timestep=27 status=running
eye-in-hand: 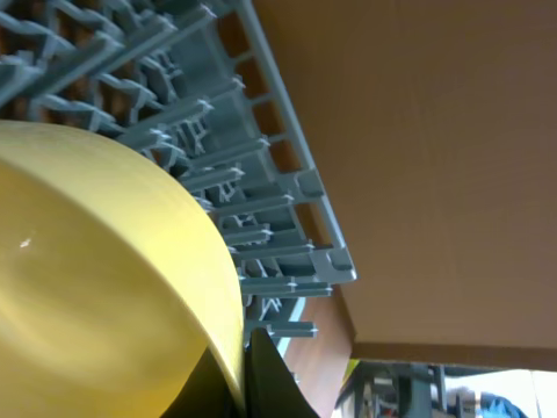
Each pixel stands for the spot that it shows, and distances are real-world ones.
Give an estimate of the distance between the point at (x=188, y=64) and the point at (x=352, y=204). about 30.1 centimetres
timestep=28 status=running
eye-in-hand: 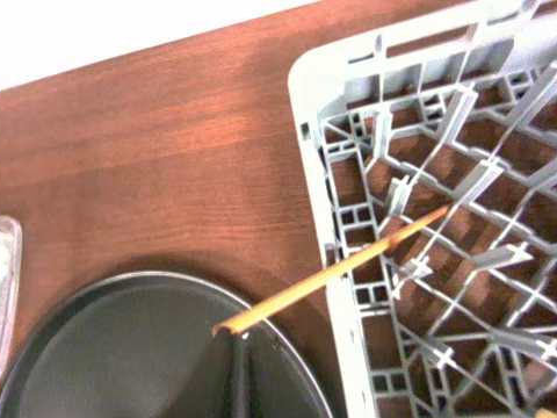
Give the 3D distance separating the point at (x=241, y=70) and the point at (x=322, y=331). about 28.1 centimetres
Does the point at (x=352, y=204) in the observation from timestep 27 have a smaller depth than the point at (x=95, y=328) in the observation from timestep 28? no
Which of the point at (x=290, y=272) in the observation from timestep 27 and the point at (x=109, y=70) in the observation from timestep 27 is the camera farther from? the point at (x=290, y=272) in the observation from timestep 27
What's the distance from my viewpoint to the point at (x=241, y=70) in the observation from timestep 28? about 41.0 centimetres
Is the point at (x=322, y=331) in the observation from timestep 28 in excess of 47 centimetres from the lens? no
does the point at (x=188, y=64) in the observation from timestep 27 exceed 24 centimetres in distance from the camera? yes
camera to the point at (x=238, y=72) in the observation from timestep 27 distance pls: about 34.6 centimetres
